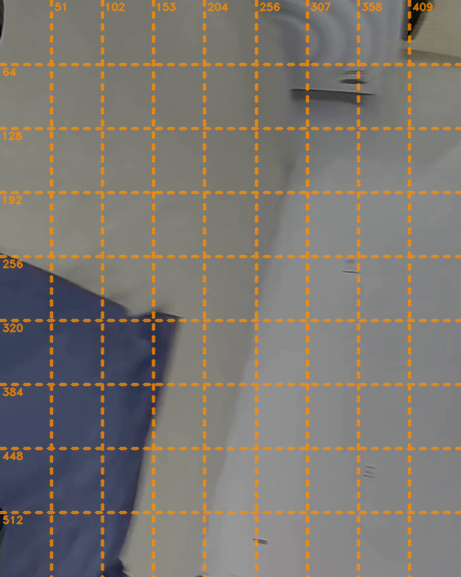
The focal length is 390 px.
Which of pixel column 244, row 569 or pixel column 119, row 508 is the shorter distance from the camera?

Pixel column 119, row 508

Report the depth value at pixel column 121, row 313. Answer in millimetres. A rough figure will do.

Approximately 403 mm

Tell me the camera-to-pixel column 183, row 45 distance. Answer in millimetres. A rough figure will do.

Approximately 427 mm

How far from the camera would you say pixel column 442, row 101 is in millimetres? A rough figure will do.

Approximately 1247 mm

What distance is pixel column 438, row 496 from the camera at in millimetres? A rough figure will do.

Approximately 1061 mm

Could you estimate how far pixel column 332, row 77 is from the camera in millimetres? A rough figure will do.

Approximately 1140 mm

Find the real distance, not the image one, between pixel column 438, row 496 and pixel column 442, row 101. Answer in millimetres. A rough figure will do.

Approximately 1406 mm

